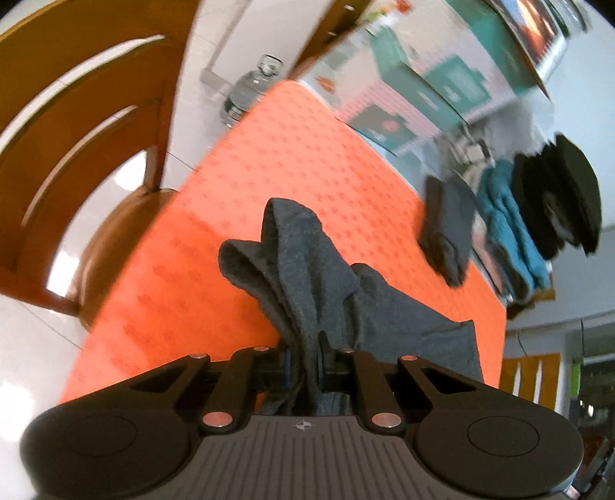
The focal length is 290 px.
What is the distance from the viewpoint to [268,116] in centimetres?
33.4

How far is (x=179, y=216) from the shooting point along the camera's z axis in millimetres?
248

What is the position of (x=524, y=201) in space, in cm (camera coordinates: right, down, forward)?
(49.5, -14.4, 49.5)

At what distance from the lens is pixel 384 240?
40.9 cm

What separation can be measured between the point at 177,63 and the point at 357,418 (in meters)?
0.450

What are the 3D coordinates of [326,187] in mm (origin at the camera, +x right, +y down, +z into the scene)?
(28, -102, 364)

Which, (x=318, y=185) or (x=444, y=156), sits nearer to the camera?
(x=318, y=185)

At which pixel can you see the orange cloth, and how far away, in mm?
[307,162], 354 mm

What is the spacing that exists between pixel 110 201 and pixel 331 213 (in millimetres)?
901

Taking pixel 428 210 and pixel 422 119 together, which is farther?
pixel 428 210

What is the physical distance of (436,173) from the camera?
1.925ft

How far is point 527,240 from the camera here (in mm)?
519

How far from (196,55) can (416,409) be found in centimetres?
176.9

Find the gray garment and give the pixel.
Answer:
[319, 277]

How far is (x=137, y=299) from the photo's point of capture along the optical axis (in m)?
0.210

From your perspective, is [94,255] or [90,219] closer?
[94,255]

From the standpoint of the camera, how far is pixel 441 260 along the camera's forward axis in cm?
44.6

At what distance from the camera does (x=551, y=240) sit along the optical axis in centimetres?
49.8

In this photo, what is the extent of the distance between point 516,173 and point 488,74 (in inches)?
14.97
